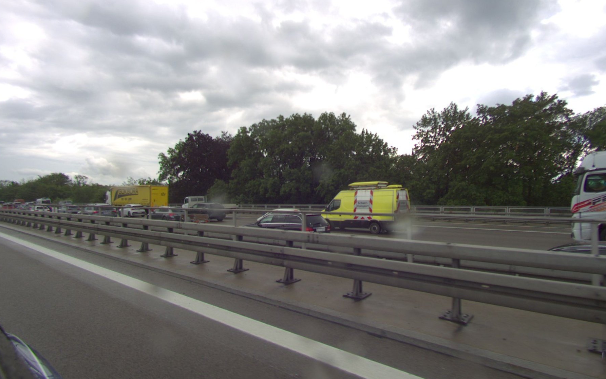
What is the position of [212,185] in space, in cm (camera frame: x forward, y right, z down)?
(7071, -1878, -69)

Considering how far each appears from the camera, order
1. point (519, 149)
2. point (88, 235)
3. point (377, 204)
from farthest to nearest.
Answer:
point (519, 149), point (377, 204), point (88, 235)

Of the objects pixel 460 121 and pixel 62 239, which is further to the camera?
pixel 460 121

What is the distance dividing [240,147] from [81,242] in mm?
52012

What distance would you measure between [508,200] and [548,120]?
1146cm

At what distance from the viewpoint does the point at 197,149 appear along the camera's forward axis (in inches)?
2804

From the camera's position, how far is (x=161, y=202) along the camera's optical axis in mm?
46963

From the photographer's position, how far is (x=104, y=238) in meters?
12.0

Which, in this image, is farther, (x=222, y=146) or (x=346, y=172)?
(x=222, y=146)

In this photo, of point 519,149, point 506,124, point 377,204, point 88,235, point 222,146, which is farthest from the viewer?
point 222,146

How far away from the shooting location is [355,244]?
50.6 feet

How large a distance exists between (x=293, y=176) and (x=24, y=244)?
3854 centimetres

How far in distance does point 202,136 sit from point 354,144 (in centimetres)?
4209

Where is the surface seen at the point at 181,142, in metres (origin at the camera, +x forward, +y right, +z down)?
(80.16, -28.75, -10.76)

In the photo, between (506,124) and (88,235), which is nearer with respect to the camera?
(88,235)

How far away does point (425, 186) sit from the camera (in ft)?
137

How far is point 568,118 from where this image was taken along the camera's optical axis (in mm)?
43322

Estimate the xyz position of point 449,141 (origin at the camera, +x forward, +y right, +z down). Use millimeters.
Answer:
(48945, 21225, -6779)

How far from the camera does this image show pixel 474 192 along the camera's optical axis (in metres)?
36.5

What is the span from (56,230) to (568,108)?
53.1 meters

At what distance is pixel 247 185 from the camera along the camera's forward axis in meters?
55.3

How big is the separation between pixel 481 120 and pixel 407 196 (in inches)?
1015

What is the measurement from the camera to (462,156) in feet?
138
